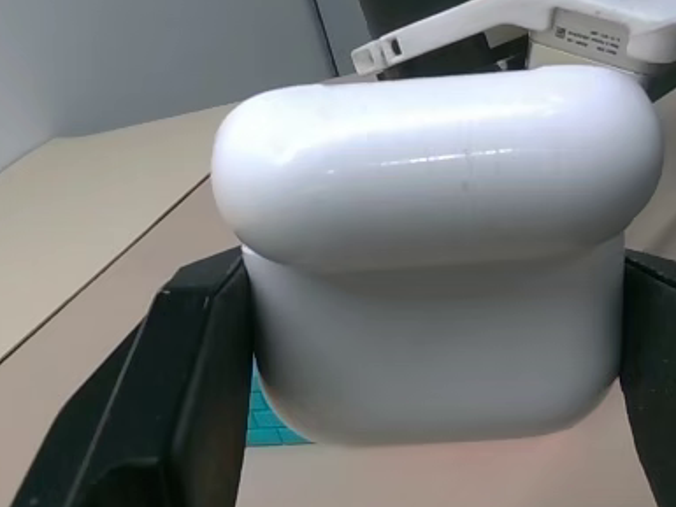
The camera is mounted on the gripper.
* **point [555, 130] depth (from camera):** 72 millimetres
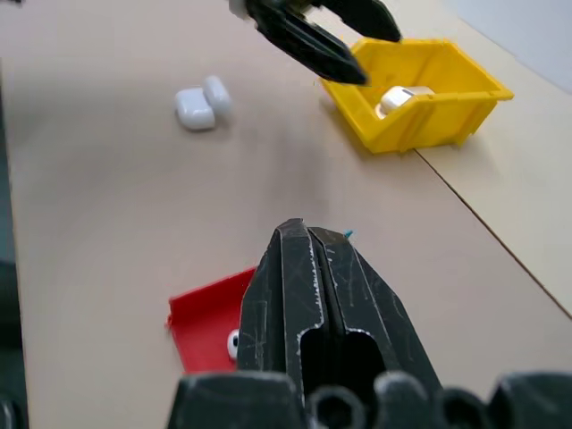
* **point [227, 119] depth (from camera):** 375 millimetres
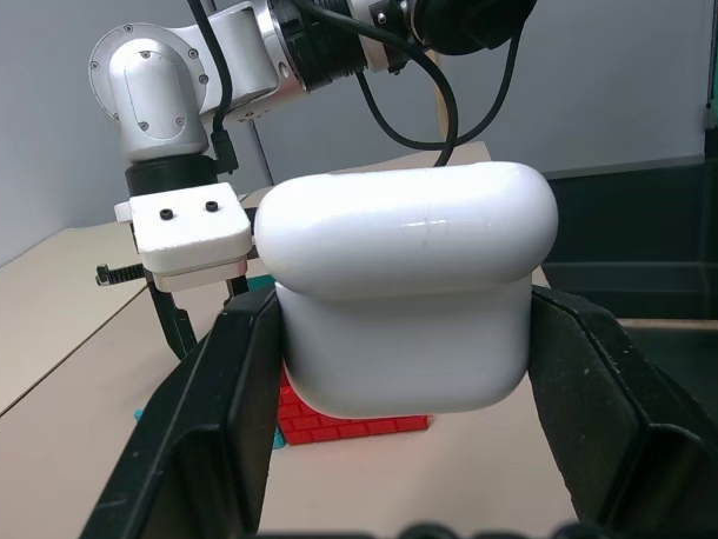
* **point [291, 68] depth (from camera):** 287 millimetres
